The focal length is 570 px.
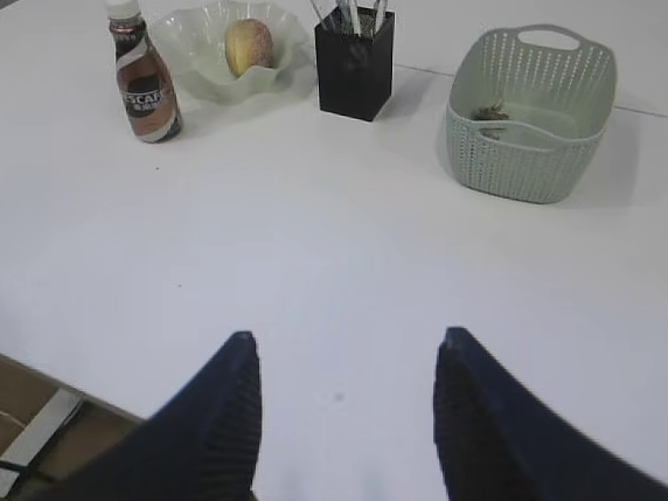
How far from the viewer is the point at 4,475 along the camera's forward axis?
3.845 ft

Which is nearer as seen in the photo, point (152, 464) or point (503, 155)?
point (152, 464)

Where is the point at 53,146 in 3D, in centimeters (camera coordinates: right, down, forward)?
(-32.6, -12.1, 67.6)

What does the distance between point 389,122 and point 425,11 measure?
0.31 metres

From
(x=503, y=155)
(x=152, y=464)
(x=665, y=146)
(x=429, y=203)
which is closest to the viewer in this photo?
(x=152, y=464)

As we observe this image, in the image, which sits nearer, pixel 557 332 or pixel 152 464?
pixel 152 464

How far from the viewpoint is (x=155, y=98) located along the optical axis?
25.03 inches

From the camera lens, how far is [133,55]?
0.60m

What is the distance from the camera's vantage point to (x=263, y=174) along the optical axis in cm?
62.4

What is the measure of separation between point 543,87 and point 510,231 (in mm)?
231

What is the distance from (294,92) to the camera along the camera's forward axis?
0.73 m

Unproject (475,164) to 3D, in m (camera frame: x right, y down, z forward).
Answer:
(0.142, -0.086, 0.566)

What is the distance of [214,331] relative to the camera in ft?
1.60

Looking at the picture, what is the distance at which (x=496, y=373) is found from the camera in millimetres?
97

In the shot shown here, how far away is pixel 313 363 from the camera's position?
46.2 centimetres

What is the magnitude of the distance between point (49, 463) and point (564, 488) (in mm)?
1343

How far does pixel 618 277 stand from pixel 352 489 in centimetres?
29.9
